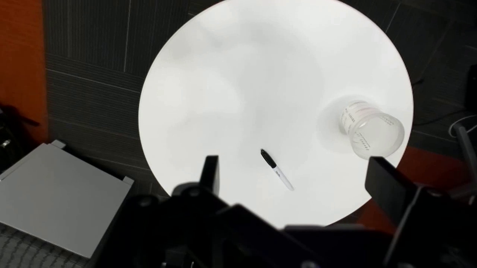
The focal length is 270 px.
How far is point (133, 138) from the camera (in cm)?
141.3
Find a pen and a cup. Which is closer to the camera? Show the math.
Pen: at (277, 170), depth: about 65.7 cm
Cup: at (374, 130), depth: about 51.8 cm
Depths: 51.8 < 65.7
Closer: cup
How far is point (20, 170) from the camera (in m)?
1.167
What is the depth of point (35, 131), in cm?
139.1
